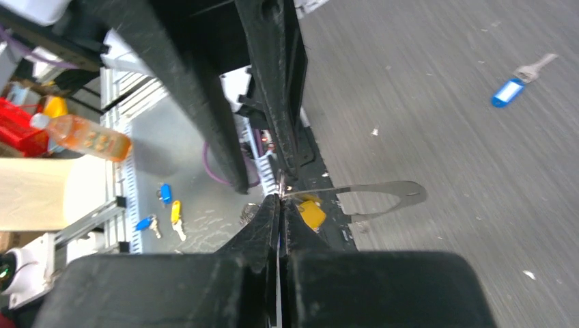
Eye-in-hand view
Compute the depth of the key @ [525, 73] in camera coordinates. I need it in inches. 16.5 inches
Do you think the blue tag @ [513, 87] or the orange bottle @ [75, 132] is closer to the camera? the blue tag
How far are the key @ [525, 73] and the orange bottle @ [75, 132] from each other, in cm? 84.8 centimetres
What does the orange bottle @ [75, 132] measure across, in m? 0.075 metres
